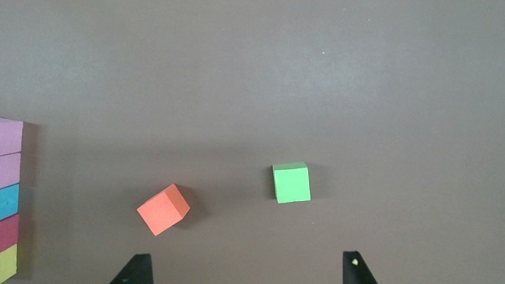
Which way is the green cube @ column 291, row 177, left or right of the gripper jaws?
right
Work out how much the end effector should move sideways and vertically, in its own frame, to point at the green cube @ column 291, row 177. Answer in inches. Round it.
right by 2, down by 2
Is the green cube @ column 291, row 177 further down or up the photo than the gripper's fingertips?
up
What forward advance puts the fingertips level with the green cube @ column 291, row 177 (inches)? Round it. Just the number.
16
